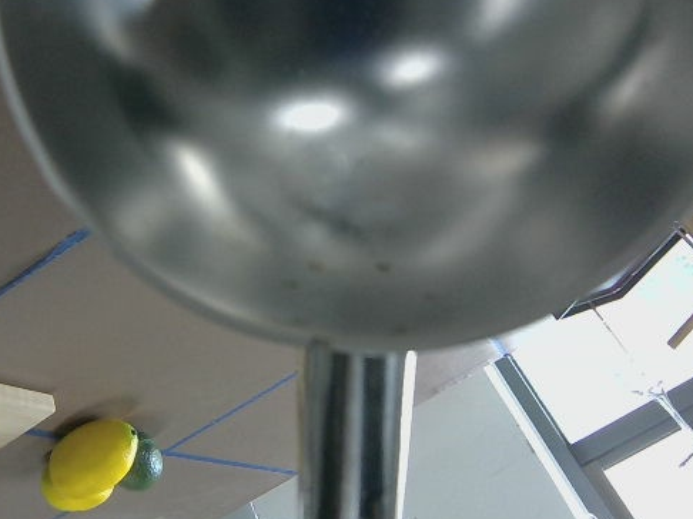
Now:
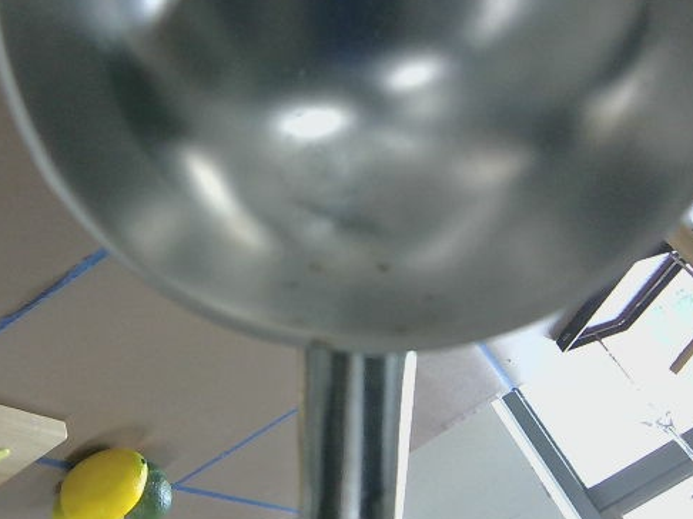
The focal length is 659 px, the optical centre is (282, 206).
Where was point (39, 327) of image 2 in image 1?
[22, 304]
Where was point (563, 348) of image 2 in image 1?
[558, 316]
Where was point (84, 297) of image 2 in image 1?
[70, 274]
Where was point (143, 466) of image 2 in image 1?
[133, 438]
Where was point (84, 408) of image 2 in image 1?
[72, 382]
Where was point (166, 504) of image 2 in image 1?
[156, 472]
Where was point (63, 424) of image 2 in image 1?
[51, 397]
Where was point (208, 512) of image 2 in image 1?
[199, 475]
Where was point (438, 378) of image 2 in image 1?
hidden
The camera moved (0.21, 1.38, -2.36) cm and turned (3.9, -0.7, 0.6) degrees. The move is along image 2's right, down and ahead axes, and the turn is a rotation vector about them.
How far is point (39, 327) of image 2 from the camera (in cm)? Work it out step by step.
Same point in image 1: (22, 304)
Lens distortion: small
Corrected for the turn = (22, 304) rotated by (-3.9, 0.7, -0.6) degrees = (29, 353)
Disparity in y = 353 - 327 = 26 px
Pixels from centre = 353 - 206 = 147 px
Depth = (focal length * move down - pixels from centre * move ahead) / disparity = (659 * 1.38 - 147 * (-2.36)) / 26 = (909.42 - (-346.92)) / 26 = 1256.34 / 26 = 48.3 cm
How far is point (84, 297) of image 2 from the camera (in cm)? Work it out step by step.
Same point in image 1: (70, 274)
Lens distortion: small
Corrected for the turn = (70, 274) rotated by (-3.9, 0.7, -0.6) degrees = (78, 322)
Disparity in y = 322 - 297 = 25 px
Pixels from centre = 322 - 206 = 116 px
Depth = (focal length * move down - pixels from centre * move ahead) / disparity = (659 * 1.38 - 116 * (-2.36)) / 25 = (909.42 - (-273.76)) / 25 = 1183.18 / 25 = 47.3 cm
